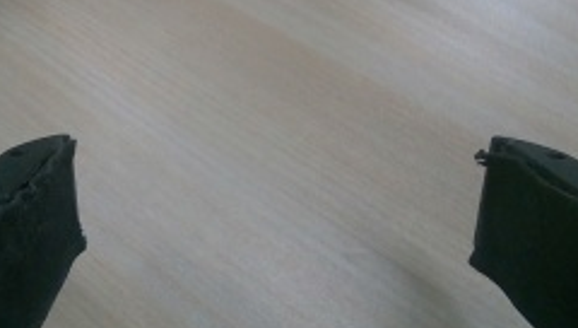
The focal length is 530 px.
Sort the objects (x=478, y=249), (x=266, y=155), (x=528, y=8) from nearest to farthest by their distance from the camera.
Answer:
(x=478, y=249)
(x=266, y=155)
(x=528, y=8)

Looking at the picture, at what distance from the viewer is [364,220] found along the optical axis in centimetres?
12.9

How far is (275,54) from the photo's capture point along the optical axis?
152 millimetres

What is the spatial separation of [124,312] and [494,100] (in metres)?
0.111

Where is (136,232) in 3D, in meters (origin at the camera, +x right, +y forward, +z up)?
(-0.036, 0.122, -0.016)

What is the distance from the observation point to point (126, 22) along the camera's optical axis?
0.504ft

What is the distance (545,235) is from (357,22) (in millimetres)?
96

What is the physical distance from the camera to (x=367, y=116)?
14.4 cm

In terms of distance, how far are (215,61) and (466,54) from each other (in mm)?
73

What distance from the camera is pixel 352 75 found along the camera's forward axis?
0.150 m

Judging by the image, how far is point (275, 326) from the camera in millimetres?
115

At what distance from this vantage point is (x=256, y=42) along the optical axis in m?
0.154

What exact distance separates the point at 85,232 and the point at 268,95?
6.0 centimetres

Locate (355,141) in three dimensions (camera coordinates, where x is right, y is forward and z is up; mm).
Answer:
(17, 140, 6)

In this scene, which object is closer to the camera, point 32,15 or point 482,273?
point 482,273

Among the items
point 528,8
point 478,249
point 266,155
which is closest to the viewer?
point 478,249

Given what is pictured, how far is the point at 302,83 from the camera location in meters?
0.148

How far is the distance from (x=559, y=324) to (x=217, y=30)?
0.373 ft

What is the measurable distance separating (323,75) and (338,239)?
4.9 centimetres

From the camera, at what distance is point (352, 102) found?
0.478 feet

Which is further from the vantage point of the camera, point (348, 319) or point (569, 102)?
point (569, 102)

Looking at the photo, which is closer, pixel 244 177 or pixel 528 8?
pixel 244 177

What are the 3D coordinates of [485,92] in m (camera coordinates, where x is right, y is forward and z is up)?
(0.054, 0.151, 0.020)
